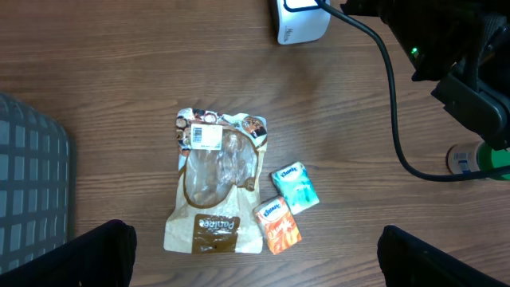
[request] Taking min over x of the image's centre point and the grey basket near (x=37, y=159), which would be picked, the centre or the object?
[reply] the object
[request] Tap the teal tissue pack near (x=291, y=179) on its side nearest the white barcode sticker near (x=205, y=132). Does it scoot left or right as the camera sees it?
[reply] right
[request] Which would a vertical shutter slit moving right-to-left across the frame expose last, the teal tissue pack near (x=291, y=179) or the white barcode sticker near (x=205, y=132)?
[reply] the white barcode sticker
